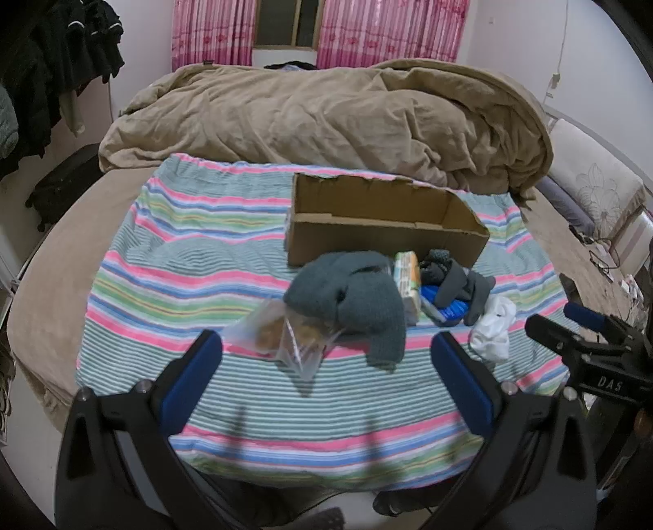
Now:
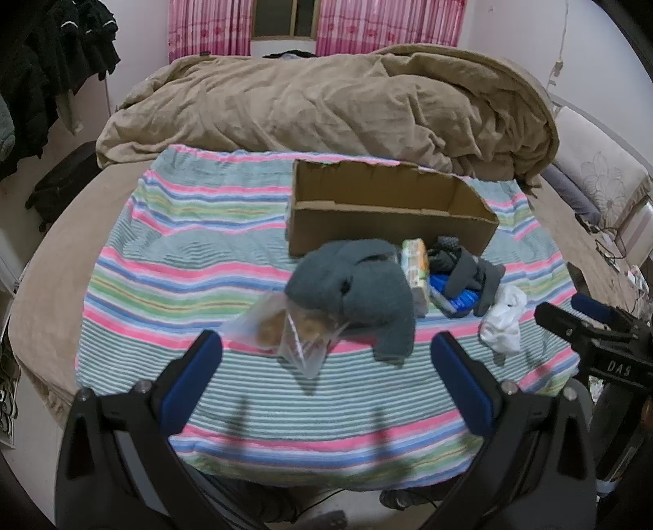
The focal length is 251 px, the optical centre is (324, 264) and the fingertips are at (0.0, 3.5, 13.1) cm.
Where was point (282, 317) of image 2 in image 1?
[281, 323]
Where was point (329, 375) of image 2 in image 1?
[324, 379]
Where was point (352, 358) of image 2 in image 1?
[346, 363]
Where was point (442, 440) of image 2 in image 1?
[433, 443]
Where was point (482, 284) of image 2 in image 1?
[472, 295]
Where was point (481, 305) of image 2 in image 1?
[471, 314]
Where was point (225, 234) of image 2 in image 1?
[226, 243]
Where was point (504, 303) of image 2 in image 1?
[493, 313]
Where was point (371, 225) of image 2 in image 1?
[366, 238]
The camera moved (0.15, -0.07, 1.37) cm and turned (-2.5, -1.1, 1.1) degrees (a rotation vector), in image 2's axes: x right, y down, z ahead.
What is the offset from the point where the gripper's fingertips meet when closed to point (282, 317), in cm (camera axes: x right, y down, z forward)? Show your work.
Same point in image 1: (281, 323)
Lens distortion: small
With the camera's turn undone = (281, 323) rotated by (2.5, 1.1, -1.1) degrees = (287, 312)
Shift in x = 287 - 282 = 5 px, too small to triangulate
Depth ≈ 19.5 cm
Right of the camera = (x - centre x) · depth / focal length = (282 - 324) · 19.5 / 251 = -3.3 cm
Down from the camera = (y - centre y) · depth / focal length = (317 - 264) · 19.5 / 251 = 4.1 cm
From the fingertips = (right, down, depth) - fingertips = (-3.3, 4.1, 19.5) - (0.0, 3.5, 13.1) = (-3.3, 0.6, 6.4) cm
Would closing now pinch that exact spot? no
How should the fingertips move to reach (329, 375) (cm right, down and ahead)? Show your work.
Same point in image 1: (324, 379)
Lens distortion: small
With the camera's turn undone = (324, 379) rotated by (2.5, 1.1, -1.1) degrees = (331, 366)
Shift in y = 366 - 375 = -9 px, too small to triangulate
Depth ≈ 19.9 cm
Right of the camera ≈ 0.4 cm
Down from the camera ≈ 9.5 cm
From the fingertips = (right, down, depth) - fingertips = (0.4, 9.5, 19.9) - (0.0, 3.5, 13.1) = (0.4, 6.0, 6.8) cm
Would closing now pinch that exact spot? no
